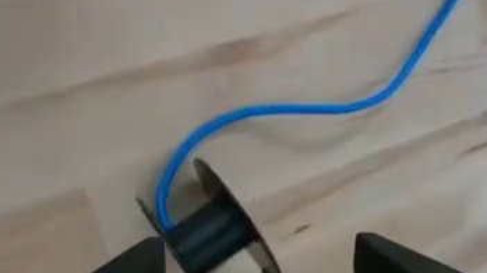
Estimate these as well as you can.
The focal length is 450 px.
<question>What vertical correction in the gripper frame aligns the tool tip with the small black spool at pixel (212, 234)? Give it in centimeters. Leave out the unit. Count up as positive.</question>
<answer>-4.2</answer>
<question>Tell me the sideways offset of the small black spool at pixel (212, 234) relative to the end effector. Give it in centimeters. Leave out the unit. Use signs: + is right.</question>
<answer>-1.1</answer>
